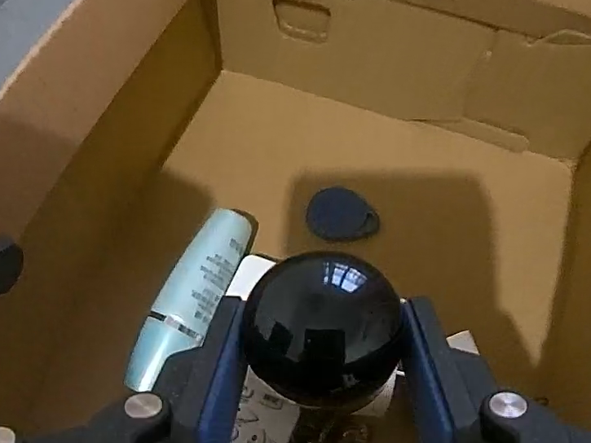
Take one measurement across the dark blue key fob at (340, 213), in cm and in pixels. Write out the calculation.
True size ≈ 3.2 cm
Opposite edges: (305, 223), (371, 206)
Apparent size = √((371 - 305)² + (223 - 206)²) = 68 px
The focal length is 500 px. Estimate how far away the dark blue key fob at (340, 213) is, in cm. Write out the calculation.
Depth = focal length · true size / apparent size = 500 · 3.2 / 68 = 23.5 cm
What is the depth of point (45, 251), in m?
0.178
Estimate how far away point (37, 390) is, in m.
0.192
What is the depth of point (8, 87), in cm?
13.9
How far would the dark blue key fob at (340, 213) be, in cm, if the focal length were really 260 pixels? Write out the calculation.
Depth = focal length · true size / apparent size = 260 · 3.2 / 68 = 12.2 cm
